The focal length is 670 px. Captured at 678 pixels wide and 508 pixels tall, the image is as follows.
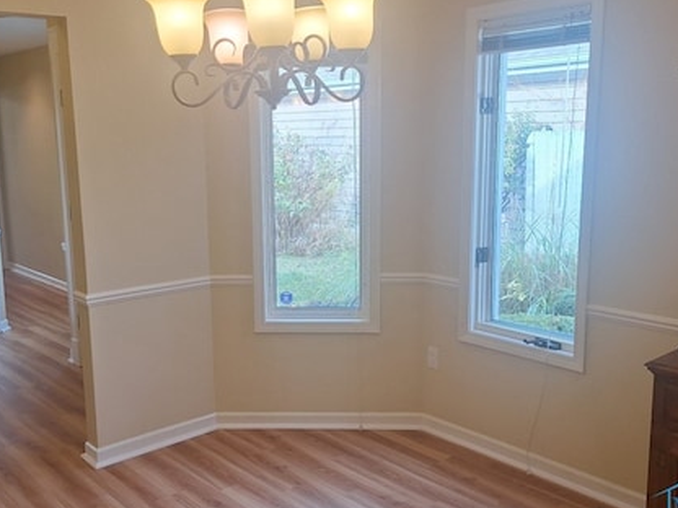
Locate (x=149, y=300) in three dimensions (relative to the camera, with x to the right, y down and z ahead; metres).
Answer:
(-0.98, 0.24, 3.46)

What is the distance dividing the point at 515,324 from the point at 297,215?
1280 mm

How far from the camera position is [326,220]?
12.1ft

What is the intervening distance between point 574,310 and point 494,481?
2.97ft

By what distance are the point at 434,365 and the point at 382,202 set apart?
0.94m

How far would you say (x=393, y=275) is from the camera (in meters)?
3.66

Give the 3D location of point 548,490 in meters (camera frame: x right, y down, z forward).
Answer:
(0.97, 1.10, 3.17)

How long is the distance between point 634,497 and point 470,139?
5.87ft

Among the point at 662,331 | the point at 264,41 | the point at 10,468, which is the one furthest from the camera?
the point at 10,468

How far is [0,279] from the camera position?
5.74m

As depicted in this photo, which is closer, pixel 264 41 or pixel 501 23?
pixel 264 41

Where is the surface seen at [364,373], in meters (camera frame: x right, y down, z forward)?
(0.14, 0.67, 3.77)

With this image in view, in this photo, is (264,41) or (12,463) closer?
(264,41)

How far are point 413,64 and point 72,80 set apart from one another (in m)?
1.66

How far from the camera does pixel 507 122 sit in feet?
10.8

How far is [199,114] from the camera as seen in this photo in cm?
352

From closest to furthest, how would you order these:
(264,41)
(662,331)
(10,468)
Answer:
(264,41) < (662,331) < (10,468)

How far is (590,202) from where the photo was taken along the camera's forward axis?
9.67ft

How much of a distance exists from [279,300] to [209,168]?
82 cm

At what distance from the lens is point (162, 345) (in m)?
3.55

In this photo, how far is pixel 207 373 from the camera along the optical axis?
376cm

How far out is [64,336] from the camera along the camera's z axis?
5708 mm
